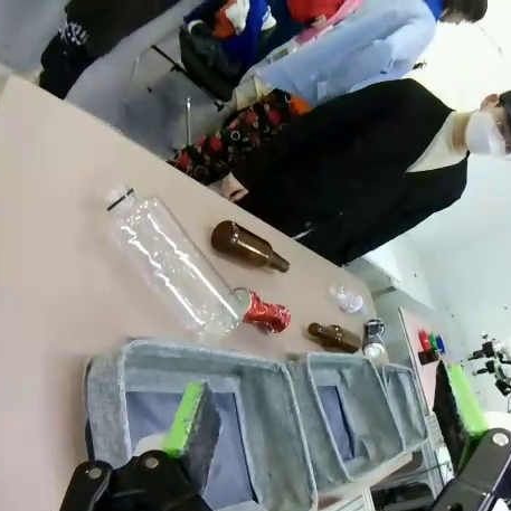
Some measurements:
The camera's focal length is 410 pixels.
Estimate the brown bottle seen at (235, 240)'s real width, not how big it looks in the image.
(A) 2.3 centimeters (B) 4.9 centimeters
B

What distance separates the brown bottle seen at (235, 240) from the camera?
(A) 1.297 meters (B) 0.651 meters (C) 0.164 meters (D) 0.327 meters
B

